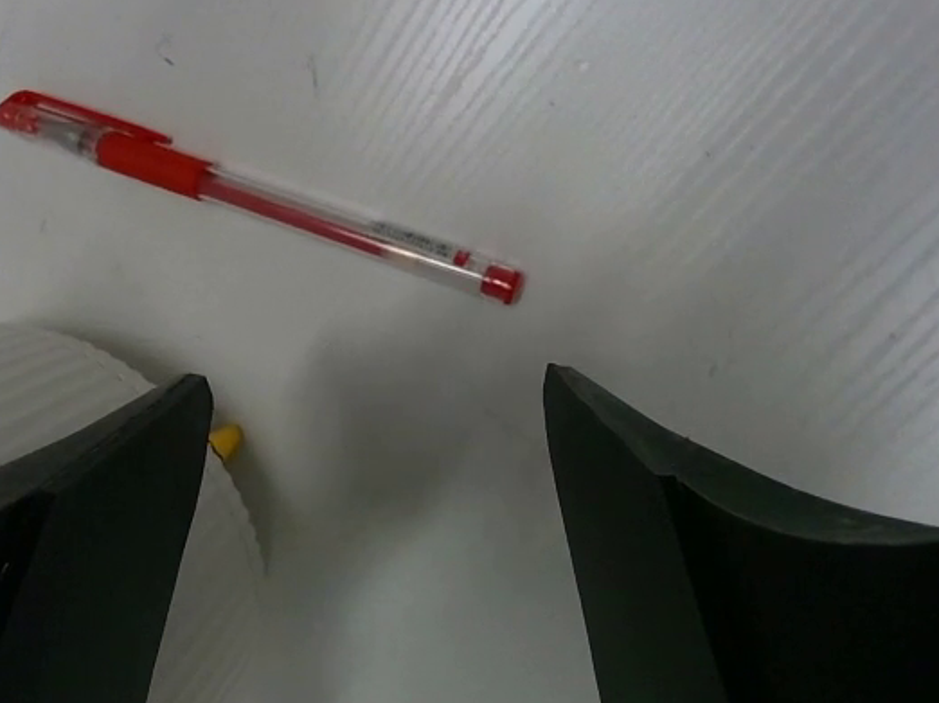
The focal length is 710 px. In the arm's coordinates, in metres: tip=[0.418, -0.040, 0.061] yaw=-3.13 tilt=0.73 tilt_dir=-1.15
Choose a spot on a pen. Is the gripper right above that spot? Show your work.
Pen: pixel (135, 151)
Spot straight below the gripper: (425, 342)
Offset right in the image ≈ -0.076 m
Offset up in the image ≈ 0.048 m
Image right, in the arm's axes = (cos(yaw), sin(yaw)) = (cos(-3.13), sin(-3.13)) = (-1.000, -0.012)
Image up, in the arm's axes = (-sin(yaw), cos(yaw)) = (0.012, -1.000)
Move = offset right * image right + offset up * image up = -0.076 * (-1.000, -0.012) + 0.048 * (0.012, -1.000) = (0.077, -0.047) m
Target = tip + move = (0.418, -0.040) + (0.077, -0.047) = (0.495, -0.087) m
Distance to move = sqrt(0.077^2 + (-0.047)^2) = 0.090 m
Lined up (within 0.02 m)? 0.090 >= 0.02, so no
